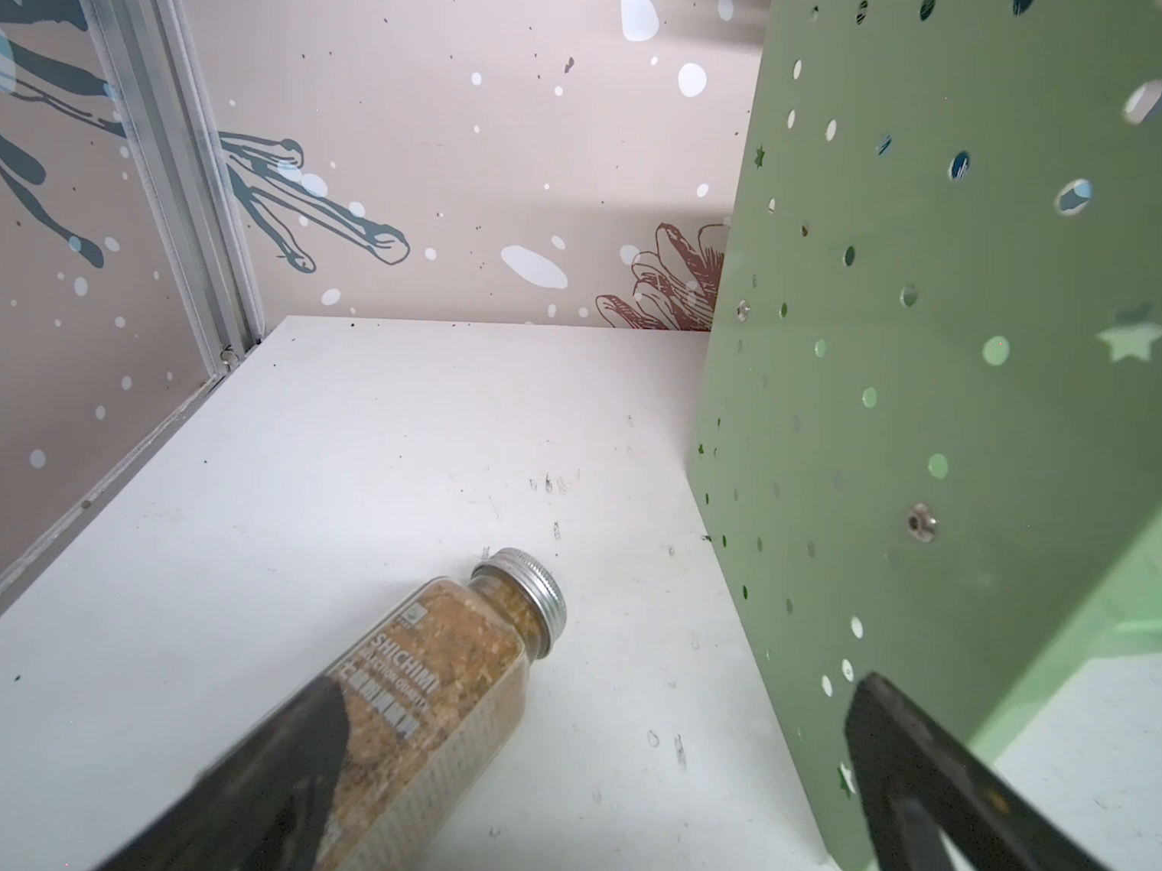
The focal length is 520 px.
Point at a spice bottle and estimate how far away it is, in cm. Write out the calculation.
Position in the image: (432, 677)
Endpoints: (344, 654), (488, 763)
Apparent size = √((488 - 344)² + (763 - 654)²) = 181 px
Actual size ≈ 6.0 cm
Depth = focal length × actual size / apparent size = 520 × 6.0 / 181 = 17.2 cm
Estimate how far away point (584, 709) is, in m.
0.209
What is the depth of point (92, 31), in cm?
33.8
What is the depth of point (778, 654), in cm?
21.1
